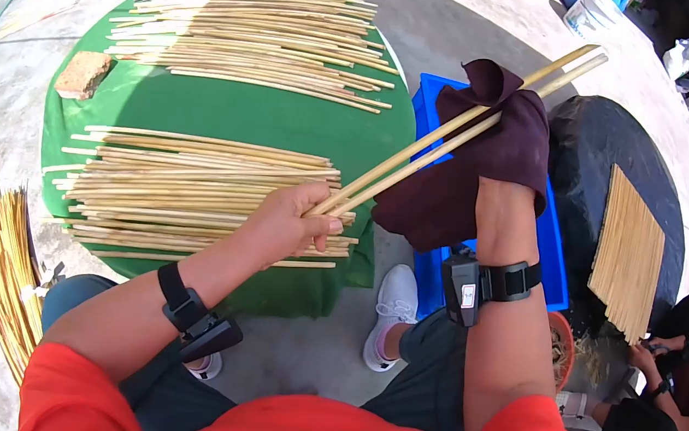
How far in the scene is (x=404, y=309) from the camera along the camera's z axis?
0.729 metres

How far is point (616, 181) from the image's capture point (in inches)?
31.97

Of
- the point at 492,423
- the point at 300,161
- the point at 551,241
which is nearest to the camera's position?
the point at 492,423

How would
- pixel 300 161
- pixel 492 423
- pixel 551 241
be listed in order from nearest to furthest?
pixel 492 423, pixel 300 161, pixel 551 241

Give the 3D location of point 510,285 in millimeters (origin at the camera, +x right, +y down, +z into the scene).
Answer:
(157, 64, 285)

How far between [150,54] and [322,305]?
70.8 centimetres

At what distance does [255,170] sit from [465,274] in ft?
1.383

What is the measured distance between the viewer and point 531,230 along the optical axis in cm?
29.5

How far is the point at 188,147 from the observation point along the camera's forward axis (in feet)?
1.867

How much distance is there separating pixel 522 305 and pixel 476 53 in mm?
1214

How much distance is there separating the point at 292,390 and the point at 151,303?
54.6cm

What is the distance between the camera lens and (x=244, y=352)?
0.694 meters

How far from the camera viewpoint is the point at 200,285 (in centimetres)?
27.8

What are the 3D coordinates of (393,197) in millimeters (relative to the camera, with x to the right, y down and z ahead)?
(74, -28, 510)

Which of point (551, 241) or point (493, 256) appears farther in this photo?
point (551, 241)

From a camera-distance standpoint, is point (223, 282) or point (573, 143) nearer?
point (223, 282)

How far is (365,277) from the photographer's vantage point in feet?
2.609

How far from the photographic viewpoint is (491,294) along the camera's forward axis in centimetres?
29.9

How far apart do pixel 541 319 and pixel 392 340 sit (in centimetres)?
44.3

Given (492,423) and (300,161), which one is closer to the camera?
(492,423)

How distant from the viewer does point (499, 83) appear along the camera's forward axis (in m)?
0.268

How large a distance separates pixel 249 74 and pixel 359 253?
48.9 centimetres

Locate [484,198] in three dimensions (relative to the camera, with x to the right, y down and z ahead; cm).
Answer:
(14.0, -1.8, 31.7)
